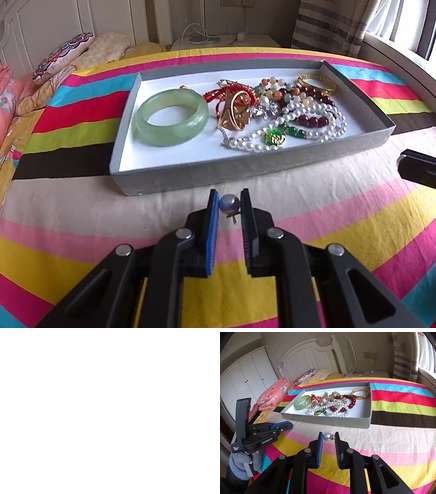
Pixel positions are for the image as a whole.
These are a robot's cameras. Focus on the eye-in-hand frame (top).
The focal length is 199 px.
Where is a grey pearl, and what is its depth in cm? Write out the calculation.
Pixel: (230, 204)
Endpoints: (225, 214), (237, 196)
Span in pixels = √((237 - 225)² + (214 - 196)²) = 22 px
Actual span ≈ 1.4 cm
Distance from the camera = focal length × actual span / span in pixels = 199 × 1.4 / 22 = 12.7 cm
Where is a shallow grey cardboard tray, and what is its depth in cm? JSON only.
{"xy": [172, 180], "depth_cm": 14.1}
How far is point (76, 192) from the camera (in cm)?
14.5
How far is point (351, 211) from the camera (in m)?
0.139
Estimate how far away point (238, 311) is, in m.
0.093
